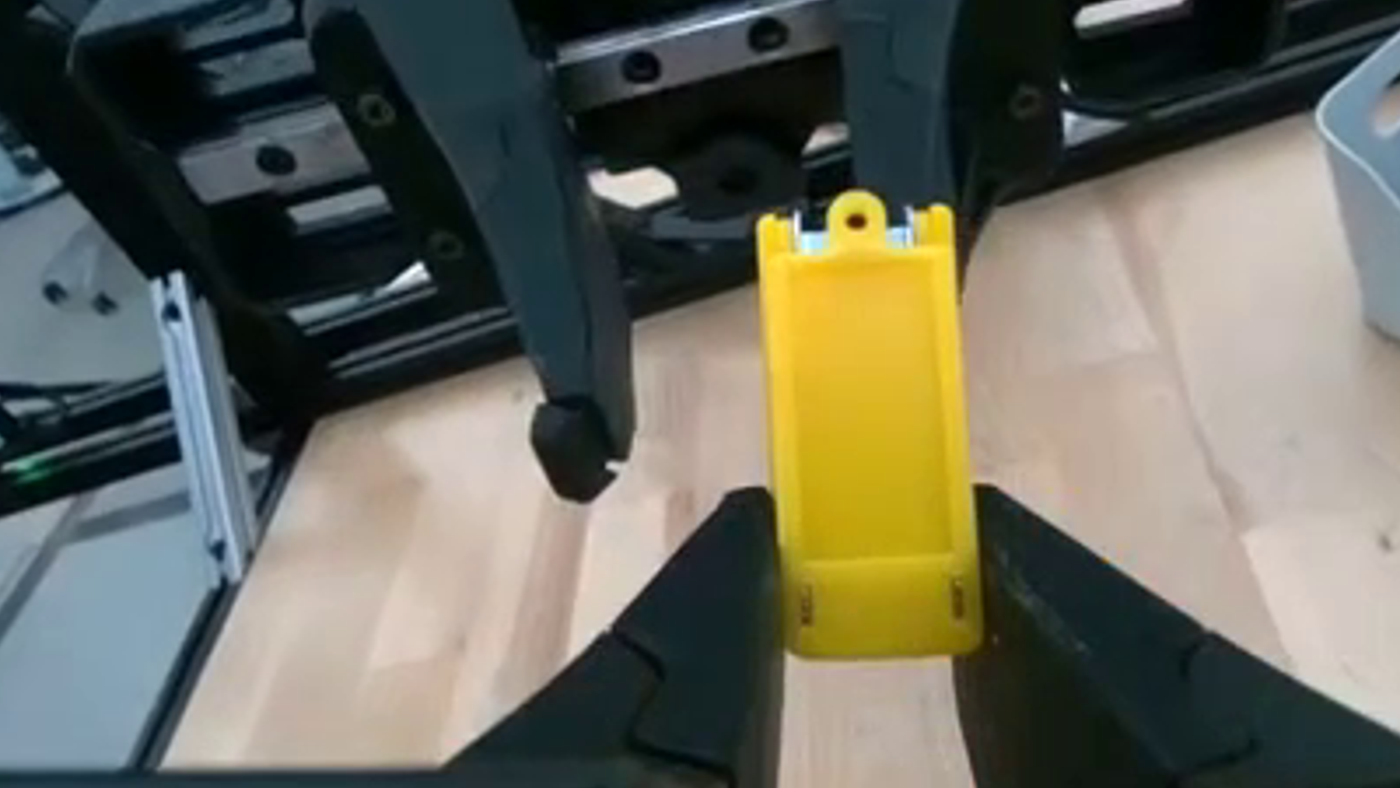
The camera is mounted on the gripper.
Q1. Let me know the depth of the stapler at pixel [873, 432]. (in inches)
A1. Estimated at 3.6 in.

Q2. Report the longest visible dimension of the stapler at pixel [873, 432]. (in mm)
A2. Around 39 mm long.

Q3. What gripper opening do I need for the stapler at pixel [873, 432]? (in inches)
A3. About 0.6 in across.

